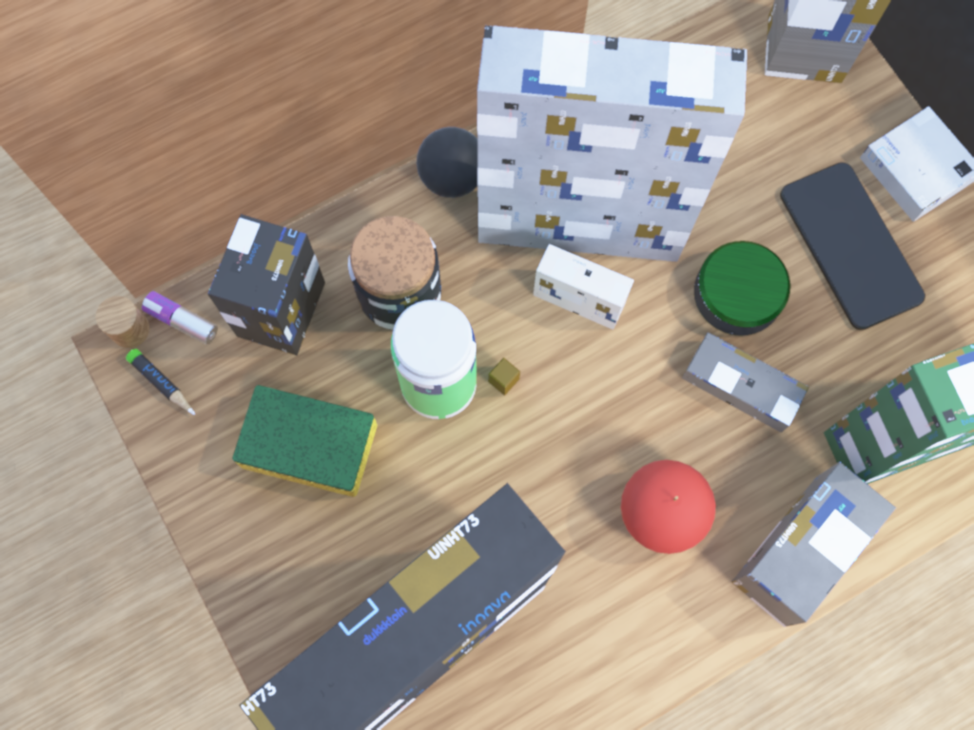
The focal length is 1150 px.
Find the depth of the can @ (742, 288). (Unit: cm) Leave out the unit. 105.5
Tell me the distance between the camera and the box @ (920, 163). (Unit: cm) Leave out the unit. 109.8
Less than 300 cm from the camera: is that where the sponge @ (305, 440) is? Yes.
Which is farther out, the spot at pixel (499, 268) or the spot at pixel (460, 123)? spot at pixel (460, 123)
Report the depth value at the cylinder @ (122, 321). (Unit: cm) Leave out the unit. 103.5
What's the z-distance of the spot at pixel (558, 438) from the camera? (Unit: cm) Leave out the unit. 105.1
